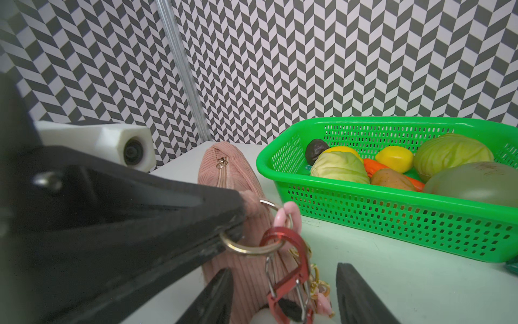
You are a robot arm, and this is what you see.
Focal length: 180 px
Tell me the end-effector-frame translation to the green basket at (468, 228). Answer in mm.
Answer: Move the gripper 209 mm to the right, 53 mm down and 84 mm forward.
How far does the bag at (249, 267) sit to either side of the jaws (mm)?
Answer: About 14 mm to the left.
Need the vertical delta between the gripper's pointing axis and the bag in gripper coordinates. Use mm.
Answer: Moving 1 mm up aligns it.
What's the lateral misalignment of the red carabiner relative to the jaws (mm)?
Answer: Probably 9 mm to the right.
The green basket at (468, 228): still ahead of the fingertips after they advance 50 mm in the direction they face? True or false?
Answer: True
